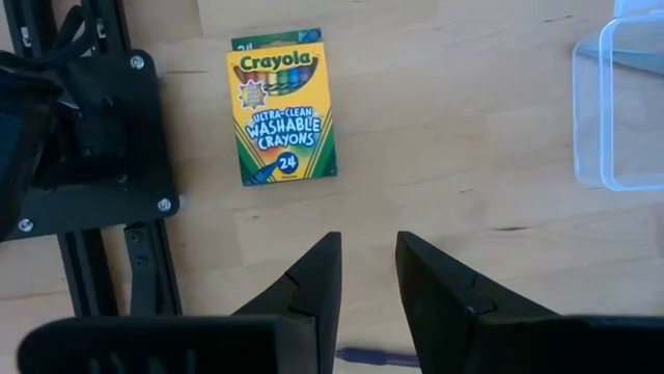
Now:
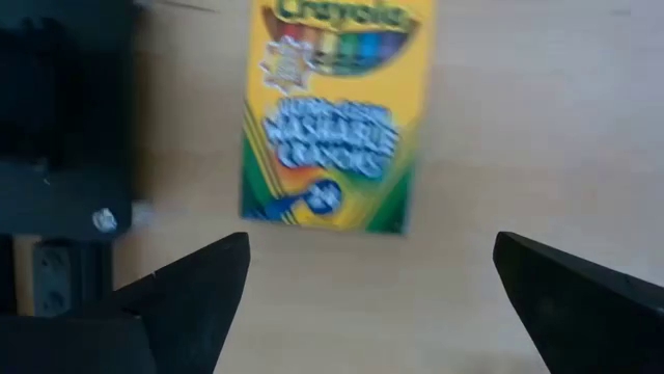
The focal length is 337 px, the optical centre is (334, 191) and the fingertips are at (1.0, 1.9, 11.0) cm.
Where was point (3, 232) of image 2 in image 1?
[95, 226]
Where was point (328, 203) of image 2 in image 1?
[290, 165]
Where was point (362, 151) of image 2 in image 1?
[303, 132]
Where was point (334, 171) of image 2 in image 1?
[290, 147]
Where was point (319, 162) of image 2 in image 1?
[280, 144]
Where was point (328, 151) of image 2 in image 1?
[284, 136]
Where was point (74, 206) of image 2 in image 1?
[145, 200]
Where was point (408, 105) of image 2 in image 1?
[323, 102]
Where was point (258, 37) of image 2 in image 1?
[234, 83]
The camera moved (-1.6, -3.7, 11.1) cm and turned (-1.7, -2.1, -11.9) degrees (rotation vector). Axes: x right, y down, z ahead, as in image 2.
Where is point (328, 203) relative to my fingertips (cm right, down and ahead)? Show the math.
In image 1: (290, 165)
Lens distortion: small
Without the rotation = (290, 165) rotated by (1.7, 2.1, 11.9) degrees = (310, 148)
Shift in y = 148 - 203 = -55 px
Pixels from centre = 148 - 191 = -43 px
Depth = (focal length * move down - pixels from centre * move ahead) / shift = (337 * (-3.7) - (-43) * 11.1) / (-55) = (-1246.9 - (-477.3)) / (-55) = -769.6 / (-55) = 14.0 cm
Right of the camera = (x - centre x) * depth / focal length = (328 - 334) * 14.0 / 337 = -0.2 cm
Down from the camera = (y - centre y) * depth / focal length = (203 - 191) * 14.0 / 337 = 0.5 cm
From the fingertips = (right, down, depth) - fingertips = (-0.2, 0.5, 14.0) - (1.0, 1.9, 11.0) = (-1.2, -1.4, 3.0) cm
Would closing now pinch that exact spot? no
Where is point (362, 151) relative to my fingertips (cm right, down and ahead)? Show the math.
In image 1: (303, 132)
Lens distortion: small
Without the rotation = (303, 132) rotated by (1.7, 2.1, 11.9) degrees = (329, 118)
Shift in x = 329 - 362 = -33 px
Pixels from centre = 329 - 334 = -5 px
Depth = (focal length * move right - pixels from centre * move ahead) / shift = (337 * (-1.6) - (-5) * 11.1) / (-33) = (-539.2 - (-55.5)) / (-33) = -483.7 / (-33) = 14.7 cm
Right of the camera = (x - centre x) * depth / focal length = (362 - 334) * 14.7 / 337 = 1.2 cm
Down from the camera = (y - centre y) * depth / focal length = (151 - 191) * 14.7 / 337 = -1.7 cm
From the fingertips = (right, down, depth) - fingertips = (1.2, -1.7, 14.7) - (1.0, 1.9, 11.0) = (0.2, -3.6, 3.7) cm
Would closing now pinch that exact spot? no
